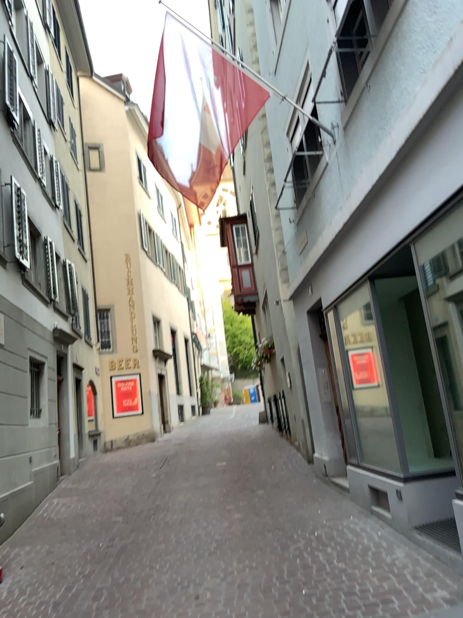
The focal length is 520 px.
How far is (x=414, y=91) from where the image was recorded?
10.9 ft

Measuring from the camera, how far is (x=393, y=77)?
3.81 meters

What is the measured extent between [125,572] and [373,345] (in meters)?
3.08

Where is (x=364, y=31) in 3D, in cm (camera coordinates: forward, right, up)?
(420, 107, 223)

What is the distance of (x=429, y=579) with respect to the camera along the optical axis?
3.57m

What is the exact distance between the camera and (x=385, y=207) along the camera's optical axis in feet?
13.8

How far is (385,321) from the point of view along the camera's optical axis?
4.71m

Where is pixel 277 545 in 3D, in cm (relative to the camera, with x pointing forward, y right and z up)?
(472, 41, -217)

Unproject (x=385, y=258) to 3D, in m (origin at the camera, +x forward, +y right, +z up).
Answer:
(4.23, 1.26, 0.40)

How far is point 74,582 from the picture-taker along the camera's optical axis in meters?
4.62

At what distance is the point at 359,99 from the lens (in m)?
4.71

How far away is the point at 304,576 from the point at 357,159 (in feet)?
11.5

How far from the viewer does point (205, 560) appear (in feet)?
15.3

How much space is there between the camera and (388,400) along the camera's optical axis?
4.65 meters

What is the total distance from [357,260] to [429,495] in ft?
7.14
